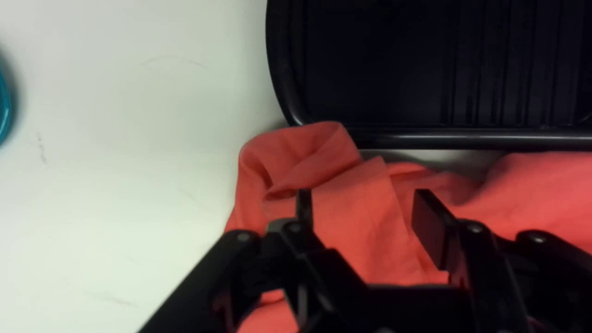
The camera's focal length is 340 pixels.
Prompt: Give the 3D distance separating the surface at (448, 259) and the black ribbed tray near (384, 69).
[A] 16.8 in
[B] 6.0 in
[C] 10.0 in
Response: [B]

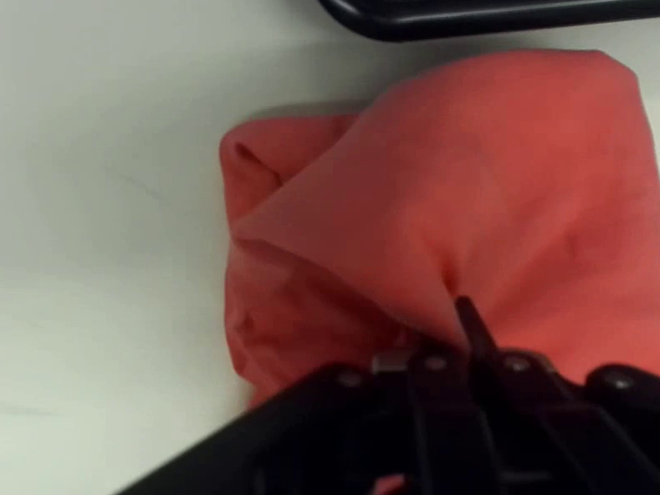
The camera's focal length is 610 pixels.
Prompt: Give the 3D distance separating the surface at (572, 140) and the surface at (131, 286).
[A] 12.6 in
[B] 41.4 in
[C] 6.9 in
[D] 22.8 in
Response: [C]

